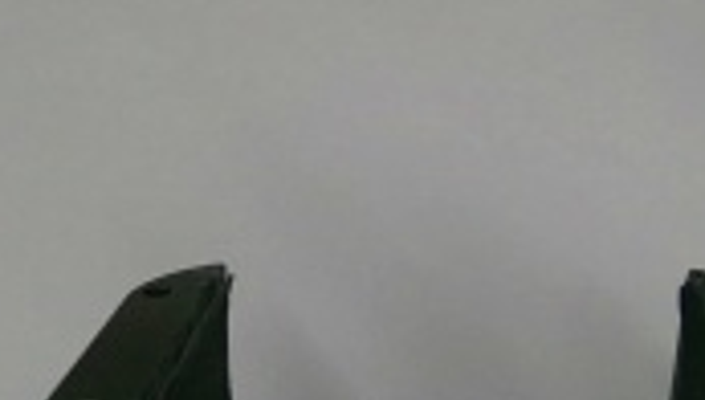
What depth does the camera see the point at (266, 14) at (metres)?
About 0.202 m.

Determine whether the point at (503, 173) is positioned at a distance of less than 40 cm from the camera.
Yep.

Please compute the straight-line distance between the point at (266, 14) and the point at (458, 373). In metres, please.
About 0.098 m.

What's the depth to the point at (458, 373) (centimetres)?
About 14.3 cm.

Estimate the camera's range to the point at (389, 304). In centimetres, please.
About 15.2 cm.

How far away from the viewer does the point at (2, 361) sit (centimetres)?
About 14.4 cm.

